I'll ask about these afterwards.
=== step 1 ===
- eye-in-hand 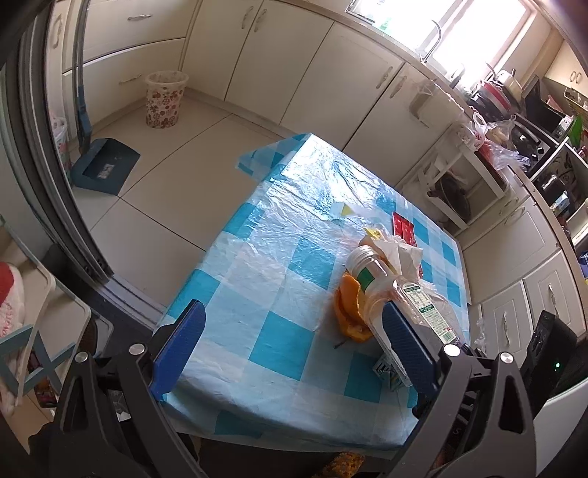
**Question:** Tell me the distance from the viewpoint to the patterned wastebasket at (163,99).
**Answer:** Roughly 29.3 inches.

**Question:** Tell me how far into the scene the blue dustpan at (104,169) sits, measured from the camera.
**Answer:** 24.9 inches from the camera.

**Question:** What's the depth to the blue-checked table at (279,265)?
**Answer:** The camera is 10.0 inches from the blue-checked table at (279,265).

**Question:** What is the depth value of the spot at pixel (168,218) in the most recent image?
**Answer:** Around 26.7 inches.

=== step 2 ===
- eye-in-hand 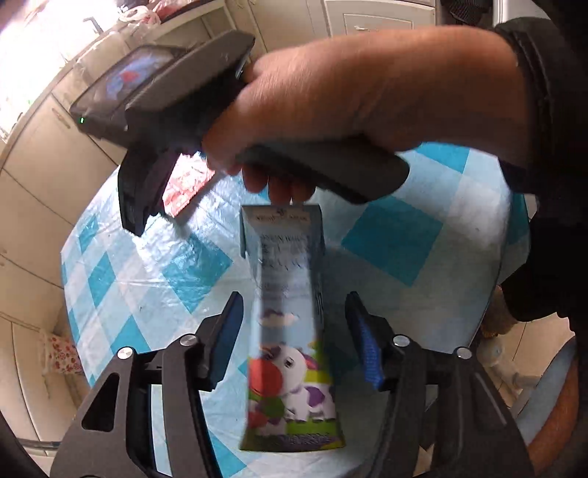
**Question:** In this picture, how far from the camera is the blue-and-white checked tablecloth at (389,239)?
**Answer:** The depth is 5.5 inches.

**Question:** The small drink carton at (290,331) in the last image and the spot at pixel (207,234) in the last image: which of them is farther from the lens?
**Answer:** The spot at pixel (207,234) in the last image, by depth.

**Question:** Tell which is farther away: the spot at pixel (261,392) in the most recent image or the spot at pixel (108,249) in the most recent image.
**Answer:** The spot at pixel (108,249) in the most recent image lies farther out.

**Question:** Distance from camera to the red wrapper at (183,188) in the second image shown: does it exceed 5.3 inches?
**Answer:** yes

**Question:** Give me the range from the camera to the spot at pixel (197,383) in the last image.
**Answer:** Maybe 2.5 inches.

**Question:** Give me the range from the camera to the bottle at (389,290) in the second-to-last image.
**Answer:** I'd say 7.7 inches.

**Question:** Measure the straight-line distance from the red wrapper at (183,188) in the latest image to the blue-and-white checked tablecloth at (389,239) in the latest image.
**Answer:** approx 7.7 inches

